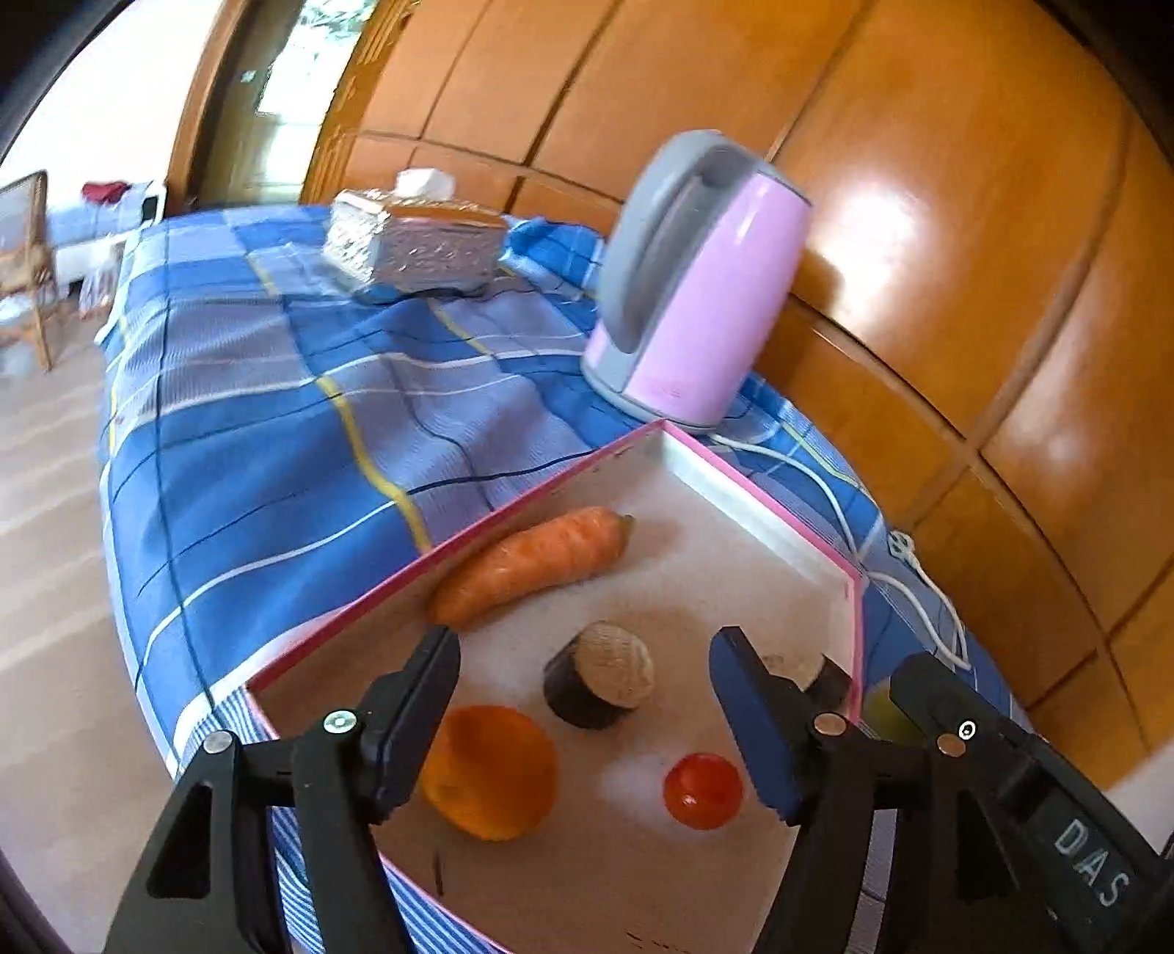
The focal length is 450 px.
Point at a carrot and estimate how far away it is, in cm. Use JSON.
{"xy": [533, 562], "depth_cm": 17.4}
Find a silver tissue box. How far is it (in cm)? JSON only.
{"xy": [415, 246], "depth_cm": 34.5}
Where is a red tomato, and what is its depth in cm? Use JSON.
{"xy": [703, 789], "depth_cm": 12.7}
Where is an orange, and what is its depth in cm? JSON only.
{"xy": [489, 771], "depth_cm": 10.4}
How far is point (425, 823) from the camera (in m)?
0.105
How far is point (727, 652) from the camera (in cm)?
10.0
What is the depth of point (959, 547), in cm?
40.6
